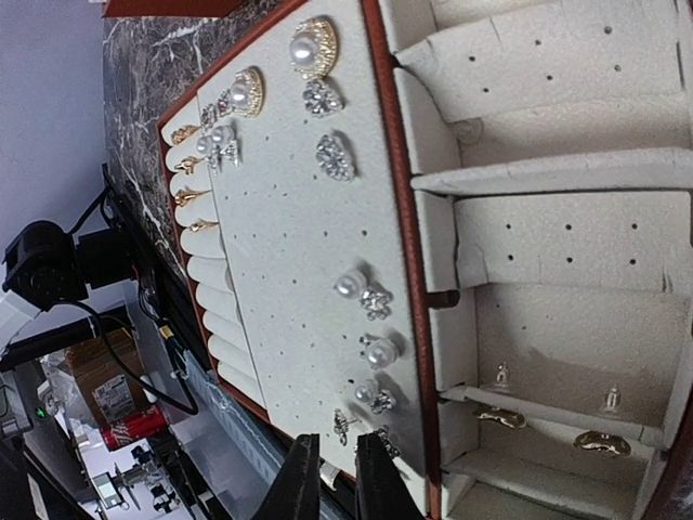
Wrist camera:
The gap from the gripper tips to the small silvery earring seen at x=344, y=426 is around 0.4 inches.
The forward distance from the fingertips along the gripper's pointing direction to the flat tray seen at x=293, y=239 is 1.3 inches.
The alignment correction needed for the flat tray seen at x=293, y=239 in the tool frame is 0.5 inches to the left and 1.9 inches up.
